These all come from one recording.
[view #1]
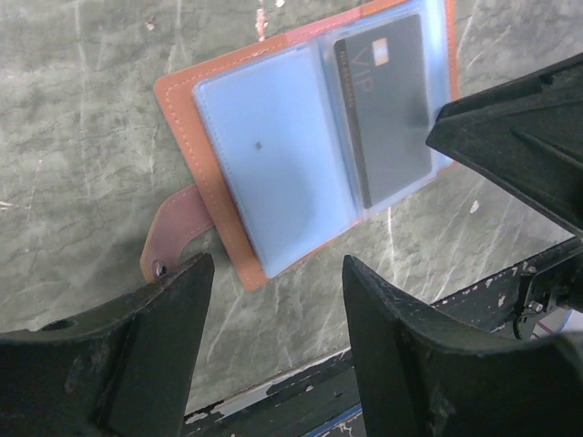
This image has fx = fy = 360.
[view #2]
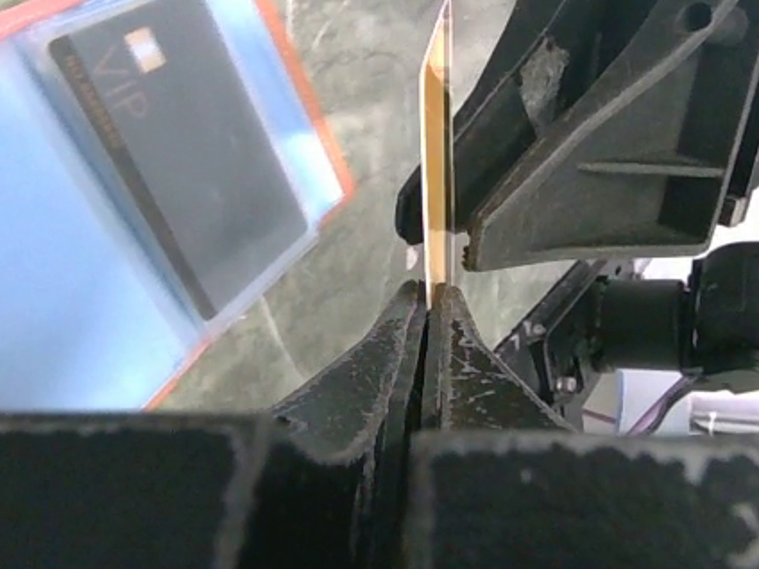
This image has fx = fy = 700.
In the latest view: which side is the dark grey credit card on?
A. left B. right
A. left
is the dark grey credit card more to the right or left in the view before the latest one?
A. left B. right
B. right
